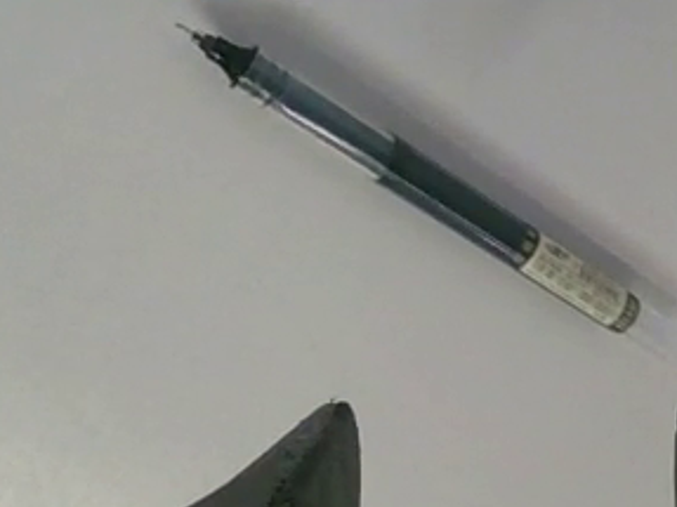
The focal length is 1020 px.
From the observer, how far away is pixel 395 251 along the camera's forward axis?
0.679ft

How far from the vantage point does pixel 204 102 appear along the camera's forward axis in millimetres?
193

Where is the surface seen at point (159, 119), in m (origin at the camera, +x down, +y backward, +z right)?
(-0.024, -0.193, -0.031)

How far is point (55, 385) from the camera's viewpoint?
0.205 metres

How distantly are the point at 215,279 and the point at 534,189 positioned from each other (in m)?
0.066

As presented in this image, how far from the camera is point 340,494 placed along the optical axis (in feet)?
0.438

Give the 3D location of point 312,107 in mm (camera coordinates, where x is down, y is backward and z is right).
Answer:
(-27, -194, -4)

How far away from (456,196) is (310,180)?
0.094 ft

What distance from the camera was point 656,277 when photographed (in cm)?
21.9

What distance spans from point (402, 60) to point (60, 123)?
62 mm

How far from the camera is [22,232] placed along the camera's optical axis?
195 mm

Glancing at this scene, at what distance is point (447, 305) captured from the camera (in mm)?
213

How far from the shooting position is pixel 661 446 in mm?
232

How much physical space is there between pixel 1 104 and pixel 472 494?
0.124 m

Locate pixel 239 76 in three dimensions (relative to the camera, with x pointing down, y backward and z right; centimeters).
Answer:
(-3.1, -18.9, -1.6)

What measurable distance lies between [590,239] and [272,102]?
0.073 m

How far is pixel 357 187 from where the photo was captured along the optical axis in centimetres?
20.2

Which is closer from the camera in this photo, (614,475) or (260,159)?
(260,159)

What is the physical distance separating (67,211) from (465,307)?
7.9 cm
